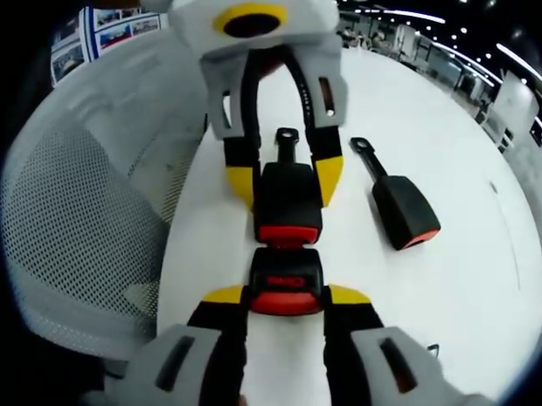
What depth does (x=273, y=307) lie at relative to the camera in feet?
0.334

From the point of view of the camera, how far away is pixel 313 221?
5.10 inches

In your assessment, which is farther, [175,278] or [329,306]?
[175,278]

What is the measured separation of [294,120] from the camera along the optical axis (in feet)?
0.820

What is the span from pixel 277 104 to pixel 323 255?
0.251 m

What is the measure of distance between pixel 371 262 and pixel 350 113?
24.7 cm

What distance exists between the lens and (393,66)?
0.685 metres

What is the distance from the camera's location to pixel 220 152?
0.696 feet

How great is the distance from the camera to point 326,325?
0.081 m

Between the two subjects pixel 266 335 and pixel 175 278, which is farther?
pixel 175 278

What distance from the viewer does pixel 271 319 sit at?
4.55 inches

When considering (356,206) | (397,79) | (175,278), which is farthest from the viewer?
(397,79)

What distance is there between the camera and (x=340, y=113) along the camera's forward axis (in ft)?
0.351

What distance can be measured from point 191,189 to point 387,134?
29.1cm

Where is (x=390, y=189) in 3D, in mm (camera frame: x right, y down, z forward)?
(112, -14, 149)

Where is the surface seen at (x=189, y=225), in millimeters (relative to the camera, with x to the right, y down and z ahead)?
(-75, 21, 159)

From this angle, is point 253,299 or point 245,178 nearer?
point 253,299

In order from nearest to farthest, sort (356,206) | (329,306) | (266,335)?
1. (329,306)
2. (266,335)
3. (356,206)

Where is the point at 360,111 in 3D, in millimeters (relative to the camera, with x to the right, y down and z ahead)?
(159, -166, 275)

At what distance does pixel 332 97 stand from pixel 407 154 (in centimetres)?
19.9

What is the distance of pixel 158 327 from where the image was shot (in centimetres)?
10.6

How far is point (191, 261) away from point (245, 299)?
7.2 cm

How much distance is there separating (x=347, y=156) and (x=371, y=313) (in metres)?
0.182
